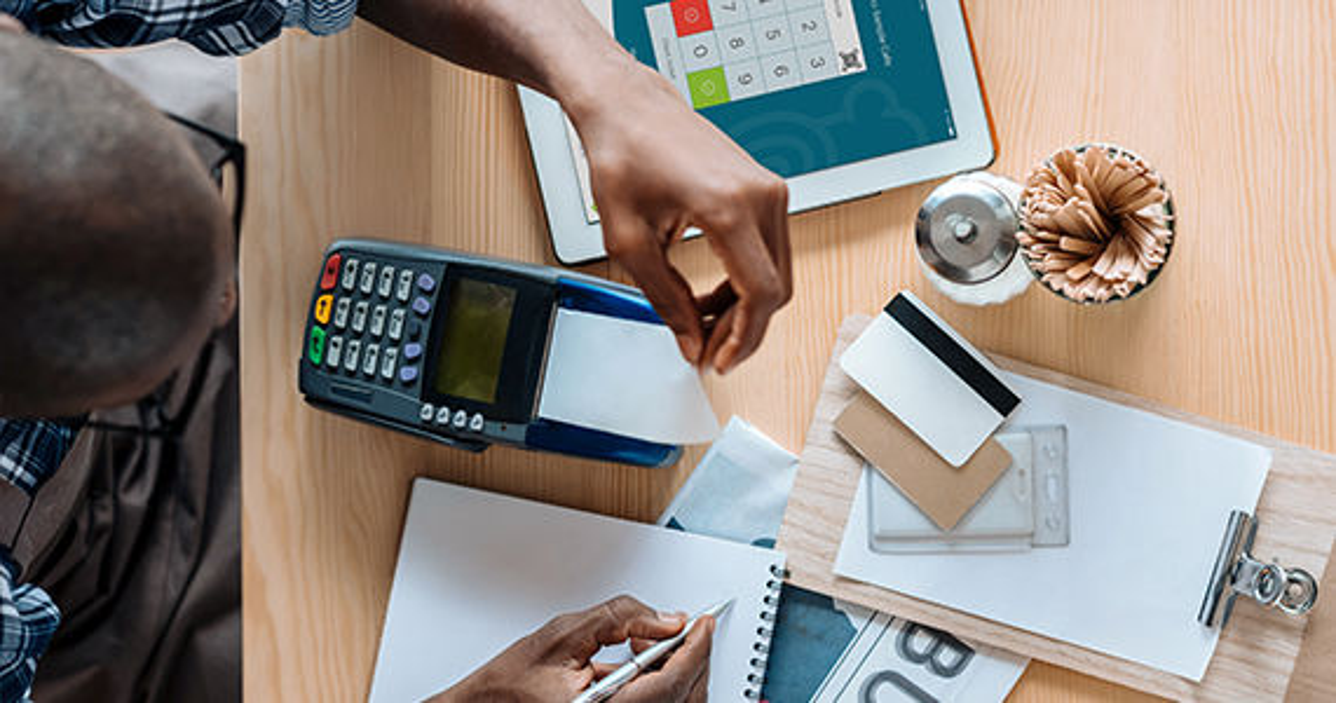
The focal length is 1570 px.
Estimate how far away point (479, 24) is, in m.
0.74
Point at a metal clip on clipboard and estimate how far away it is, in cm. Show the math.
Pixel: (1252, 577)
Endpoints: (1215, 565), (1316, 601)
Size in pixels = sqrt((1316 - 1215)**2 + (601 - 565)**2) = 107 px
Real size ~ 5.3 cm
Distance = focal length * real size / size in pixels = 1570 * 5.3 / 107 = 77.8 cm
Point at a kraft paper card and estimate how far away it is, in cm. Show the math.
Pixel: (919, 462)
Endpoints: (837, 418), (980, 495)
Size in pixels = sqrt((980 - 837)**2 + (495 - 418)**2) = 162 px
Real size ~ 8.3 cm
Distance = focal length * real size / size in pixels = 1570 * 8.3 / 162 = 80.4 cm
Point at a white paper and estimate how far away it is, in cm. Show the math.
Pixel: (1112, 537)
Endpoints: (835, 570), (1257, 495)
Size in pixels = sqrt((1257 - 835)**2 + (570 - 495)**2) = 429 px
Real size ~ 21.7 cm
Distance = focal length * real size / size in pixels = 1570 * 21.7 / 429 = 79.4 cm
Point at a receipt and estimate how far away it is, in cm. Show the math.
Pixel: (624, 380)
Endpoints: (549, 347), (718, 422)
Size in pixels = sqrt((718 - 549)**2 + (422 - 347)**2) = 185 px
Real size ~ 9.2 cm
Distance = focal length * real size / size in pixels = 1570 * 9.2 / 185 = 78.1 cm
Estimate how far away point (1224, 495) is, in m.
0.79
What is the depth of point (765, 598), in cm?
81.3
